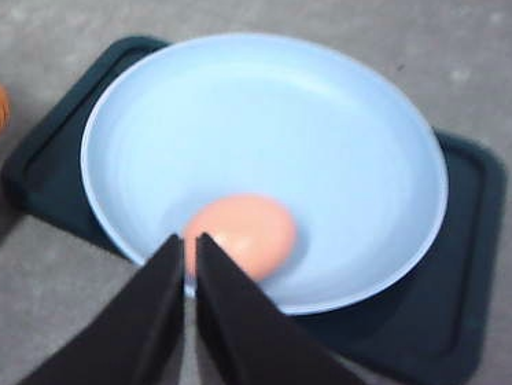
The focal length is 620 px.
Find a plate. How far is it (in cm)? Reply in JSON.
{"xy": [280, 117], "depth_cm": 39.2}
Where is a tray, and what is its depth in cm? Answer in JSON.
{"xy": [417, 332], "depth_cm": 30.2}
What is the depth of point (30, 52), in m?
0.45
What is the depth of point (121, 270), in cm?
32.5
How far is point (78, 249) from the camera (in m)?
0.33
